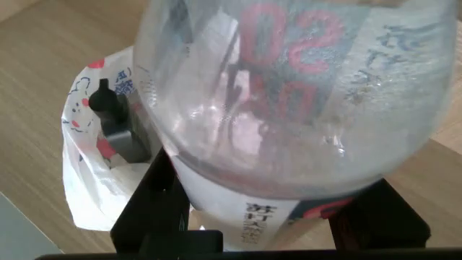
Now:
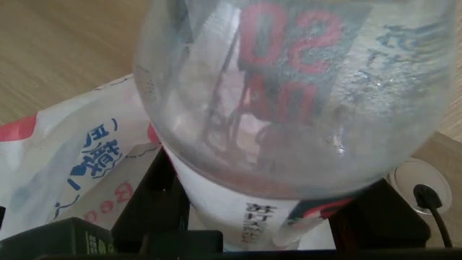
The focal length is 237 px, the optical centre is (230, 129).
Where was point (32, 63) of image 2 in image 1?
[81, 36]
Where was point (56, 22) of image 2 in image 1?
[89, 10]
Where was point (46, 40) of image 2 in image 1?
[86, 22]
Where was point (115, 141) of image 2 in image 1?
[130, 79]
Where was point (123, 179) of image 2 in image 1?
[135, 100]
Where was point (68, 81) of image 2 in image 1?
[103, 47]
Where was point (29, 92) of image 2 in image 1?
[84, 52]
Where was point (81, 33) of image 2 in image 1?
[105, 17]
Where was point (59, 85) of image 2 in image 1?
[99, 48]
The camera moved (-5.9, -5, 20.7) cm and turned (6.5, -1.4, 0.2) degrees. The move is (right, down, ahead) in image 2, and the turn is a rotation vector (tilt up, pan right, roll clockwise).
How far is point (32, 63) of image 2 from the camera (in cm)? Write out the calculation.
Match in image 1: (81, 36)
Lens distortion: small
With the camera's turn undone = (81, 36) rotated by (-6.5, 1.4, -0.2) degrees = (94, 67)
Shift in x = 94 − 32 = 62 px
Pixels from centre = 94 − 230 = -136 px
Depth = (focal length × move right − pixels from centre × move ahead) ÷ shift = (237 × (-5.9) − (-136) × 20.7) ÷ 62 = (-1398.3 − (-2815.2)) ÷ 62 = 1416.9 ÷ 62 = 22.9 cm
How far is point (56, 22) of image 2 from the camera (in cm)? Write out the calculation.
Match in image 1: (89, 10)
Lens distortion: small
With the camera's turn undone = (89, 10) rotated by (-6.5, 1.4, -0.2) degrees = (103, 44)
Shift in x = 103 − 56 = 47 px
Pixels from centre = 103 − 230 = -127 px
Depth = (focal length × move right − pixels from centre × move ahead) ÷ shift = (237 × (-5.9) − (-127) × 20.7) ÷ 47 = (-1398.3 − (-2628.9)) ÷ 47 = 1230.6 ÷ 47 = 26.2 cm
